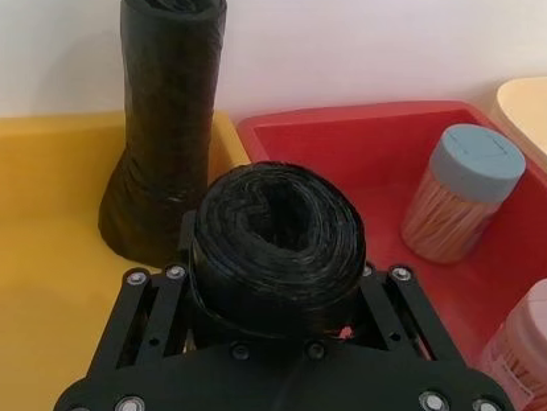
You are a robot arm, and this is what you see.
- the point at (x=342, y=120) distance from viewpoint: 0.36 metres
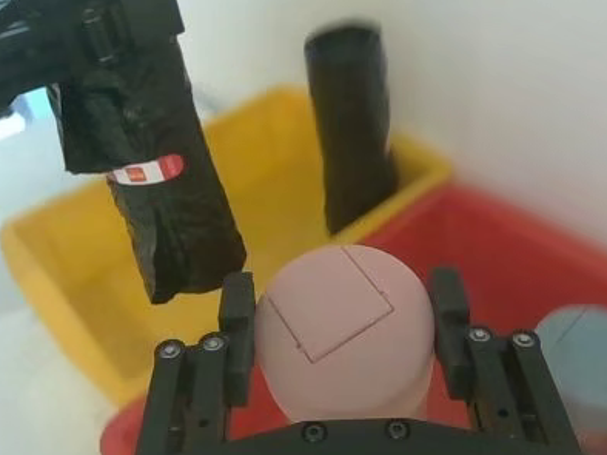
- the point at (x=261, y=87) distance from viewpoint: 0.52 metres
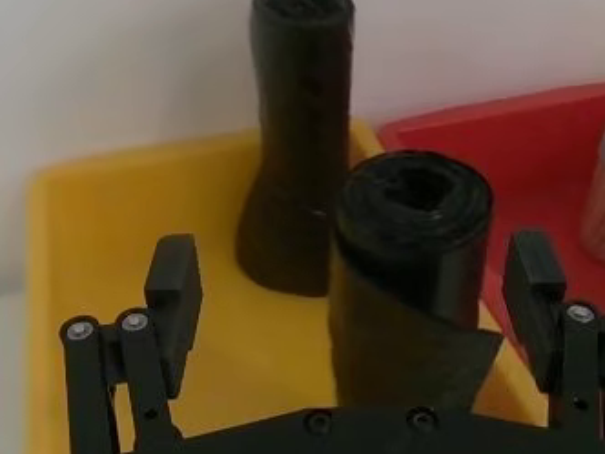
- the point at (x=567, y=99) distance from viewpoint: 0.44 metres
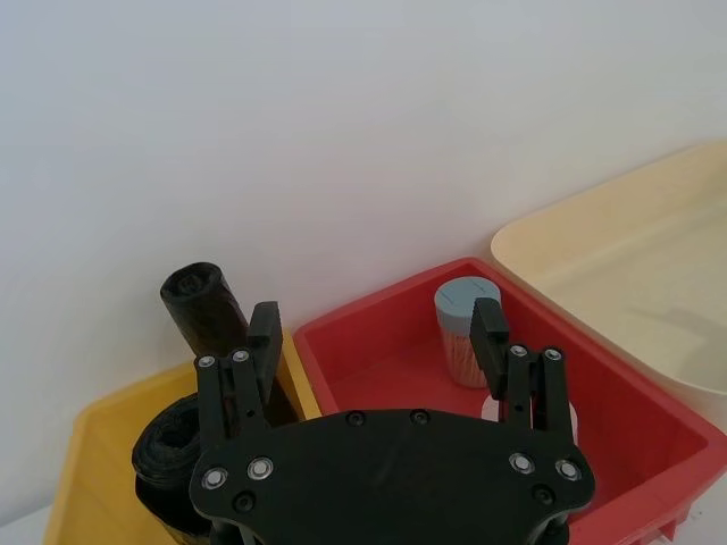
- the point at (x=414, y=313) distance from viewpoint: 0.43 metres
